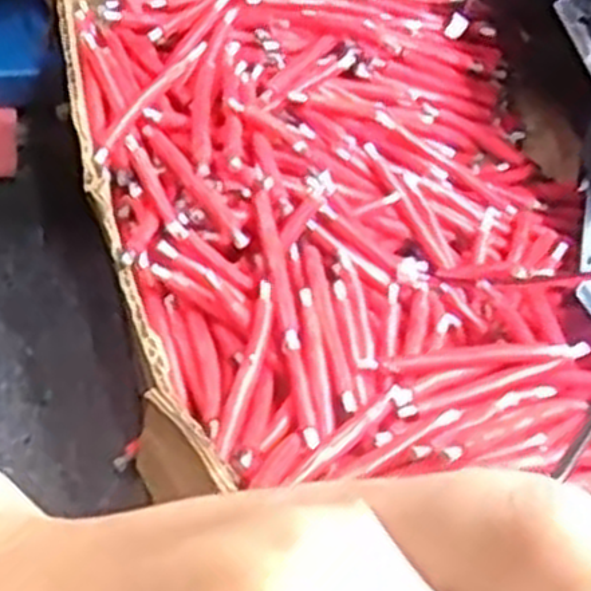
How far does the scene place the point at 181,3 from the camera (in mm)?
370

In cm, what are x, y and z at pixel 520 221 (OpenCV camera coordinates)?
(7.5, -2.5, 35.6)

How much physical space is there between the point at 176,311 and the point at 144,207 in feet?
0.120

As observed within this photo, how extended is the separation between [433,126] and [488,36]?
0.190 feet

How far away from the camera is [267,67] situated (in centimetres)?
35.8

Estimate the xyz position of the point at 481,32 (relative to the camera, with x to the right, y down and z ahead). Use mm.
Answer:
(71, -101, 406)

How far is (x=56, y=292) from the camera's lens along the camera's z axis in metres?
0.341

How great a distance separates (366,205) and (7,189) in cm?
13.6

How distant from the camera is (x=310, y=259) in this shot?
313 millimetres

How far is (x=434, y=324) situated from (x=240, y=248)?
6.2cm

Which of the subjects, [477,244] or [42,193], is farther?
[42,193]

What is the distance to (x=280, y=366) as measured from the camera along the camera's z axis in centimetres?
29.3

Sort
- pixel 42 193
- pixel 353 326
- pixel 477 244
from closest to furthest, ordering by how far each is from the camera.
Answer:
pixel 353 326
pixel 477 244
pixel 42 193

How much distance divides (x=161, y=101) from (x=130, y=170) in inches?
1.23

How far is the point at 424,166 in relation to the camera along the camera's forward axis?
1.145 ft

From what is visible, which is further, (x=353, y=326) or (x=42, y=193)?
(x=42, y=193)

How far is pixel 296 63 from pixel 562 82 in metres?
0.108

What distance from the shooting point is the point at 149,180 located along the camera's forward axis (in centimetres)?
31.6

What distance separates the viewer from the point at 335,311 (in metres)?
0.305

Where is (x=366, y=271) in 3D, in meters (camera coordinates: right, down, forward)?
(0.021, -0.007, 0.316)

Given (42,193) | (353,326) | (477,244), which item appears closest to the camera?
(353,326)

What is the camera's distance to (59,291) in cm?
34.1
